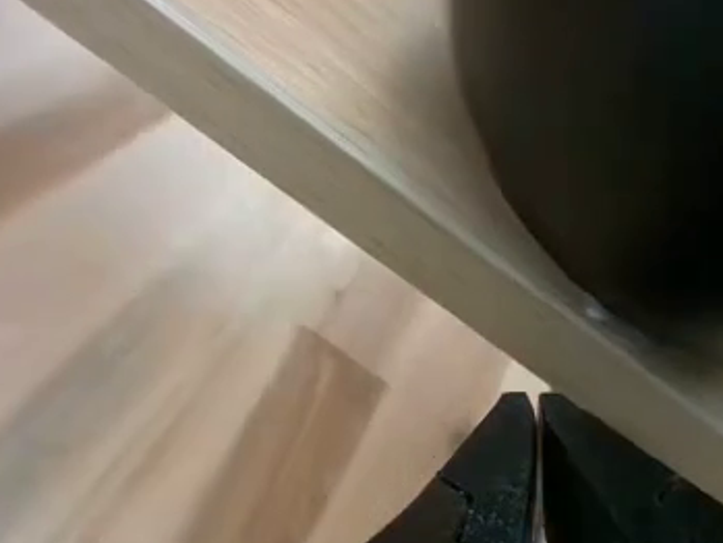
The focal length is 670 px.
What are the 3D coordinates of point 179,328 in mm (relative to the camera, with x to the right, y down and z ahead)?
(-66, 21, 261)

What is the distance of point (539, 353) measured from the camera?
3.56 inches

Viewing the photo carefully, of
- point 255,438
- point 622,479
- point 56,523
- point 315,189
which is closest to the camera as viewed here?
point 622,479

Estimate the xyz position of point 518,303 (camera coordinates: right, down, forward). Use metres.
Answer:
(0.021, 0.004, 0.087)

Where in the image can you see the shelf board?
(342, 156)

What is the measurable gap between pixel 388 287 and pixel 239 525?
0.455ft

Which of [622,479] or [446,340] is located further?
[446,340]

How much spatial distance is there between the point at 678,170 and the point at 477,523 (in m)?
0.044

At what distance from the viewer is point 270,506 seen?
0.233m

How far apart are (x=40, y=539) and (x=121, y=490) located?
25mm

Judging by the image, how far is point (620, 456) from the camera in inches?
2.94

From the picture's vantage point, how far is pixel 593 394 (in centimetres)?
9.1

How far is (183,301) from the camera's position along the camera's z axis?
269 millimetres

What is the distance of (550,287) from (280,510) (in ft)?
0.572

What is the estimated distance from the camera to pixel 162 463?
227 millimetres

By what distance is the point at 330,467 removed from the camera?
0.828 ft

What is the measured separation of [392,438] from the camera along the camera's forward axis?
0.897 ft

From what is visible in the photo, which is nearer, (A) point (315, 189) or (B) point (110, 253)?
(A) point (315, 189)
